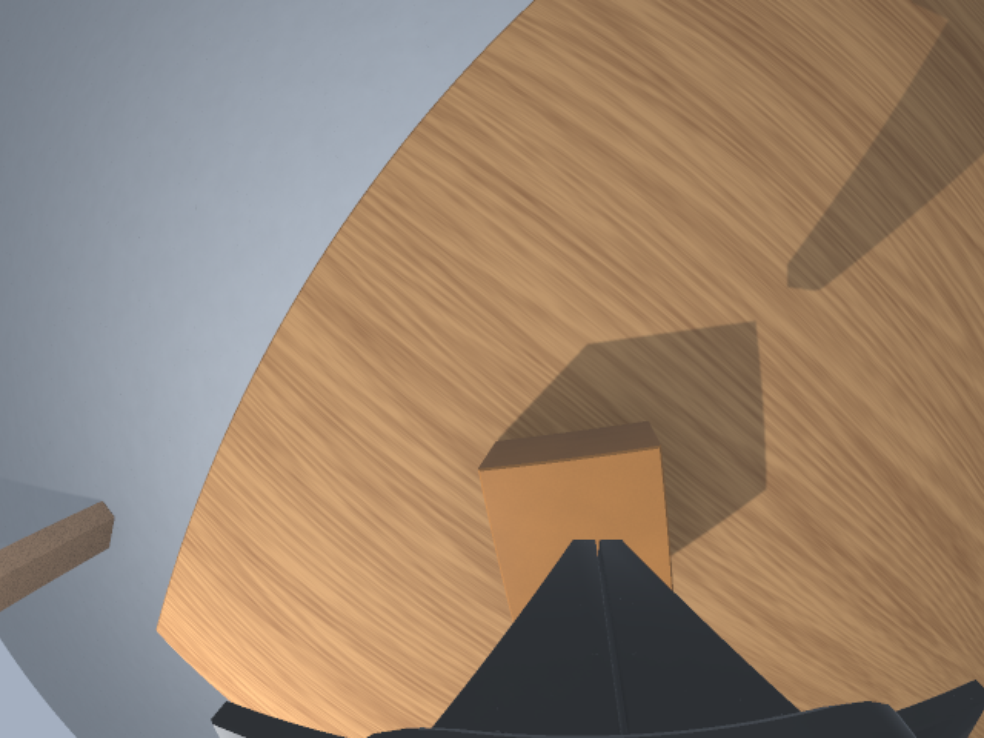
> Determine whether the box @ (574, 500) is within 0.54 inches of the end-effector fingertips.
no
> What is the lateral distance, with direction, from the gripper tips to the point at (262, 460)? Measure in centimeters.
left by 16.8 centimeters
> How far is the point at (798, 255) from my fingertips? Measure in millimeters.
about 148 millimeters
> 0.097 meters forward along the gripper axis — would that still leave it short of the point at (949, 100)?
no
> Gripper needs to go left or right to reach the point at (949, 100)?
right
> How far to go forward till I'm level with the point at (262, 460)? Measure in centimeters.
about 7.7 centimeters
